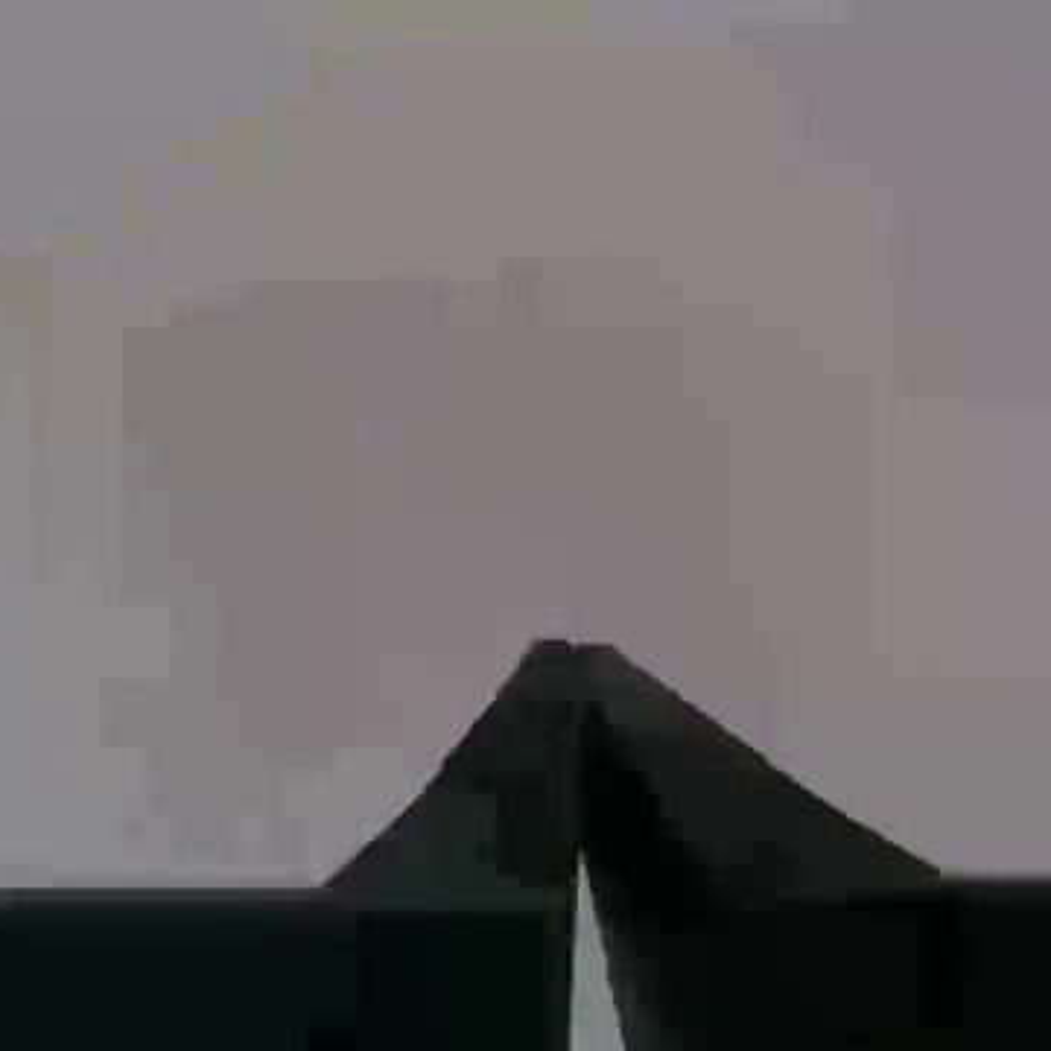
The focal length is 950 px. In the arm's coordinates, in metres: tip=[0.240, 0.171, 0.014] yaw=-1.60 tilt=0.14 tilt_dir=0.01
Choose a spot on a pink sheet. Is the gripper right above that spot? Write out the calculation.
Pink sheet: at (497, 380)
Where the gripper would land: (573, 627)
Gap right in the image ≈ -0.011 m
Gap up in the image ≈ 0.034 m
Image right, in the arm's axes = (cos(yaw), sin(yaw)) = (cos(-1.60), sin(-1.60)) = (-0.029, -1.000)
Image up, in the arm's axes = (-sin(yaw), cos(yaw)) = (1.000, -0.029)
Move = gap right × image right + gap up × image up = -0.011 × (-0.029, -1.000) + 0.034 × (1.000, -0.029) = (0.034, 0.010) m
Target = tip + move = (0.240, 0.171) + (0.034, 0.010) = (0.274, 0.181) m
Distance to move = √(0.034² + 0.010²) = 0.035 m
Lined up (within 0.02 m)? 0.035 ≥ 0.02, so no
